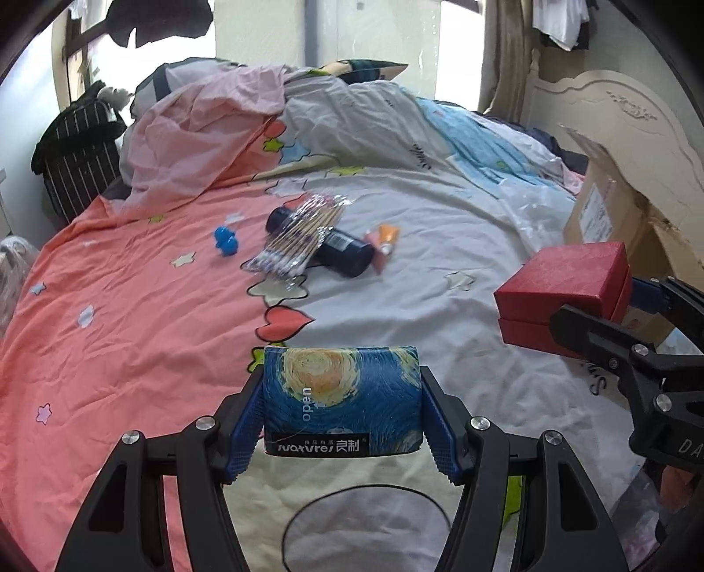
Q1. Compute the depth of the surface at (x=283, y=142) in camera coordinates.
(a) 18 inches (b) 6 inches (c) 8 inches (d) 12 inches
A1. (a)

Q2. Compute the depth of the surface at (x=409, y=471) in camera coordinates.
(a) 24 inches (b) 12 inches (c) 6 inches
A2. (c)

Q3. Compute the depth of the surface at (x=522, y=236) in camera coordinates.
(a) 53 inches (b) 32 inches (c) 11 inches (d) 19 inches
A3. (c)

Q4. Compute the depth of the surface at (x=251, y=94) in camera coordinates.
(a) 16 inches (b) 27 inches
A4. (a)

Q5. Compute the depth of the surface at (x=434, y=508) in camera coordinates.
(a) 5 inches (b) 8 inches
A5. (a)

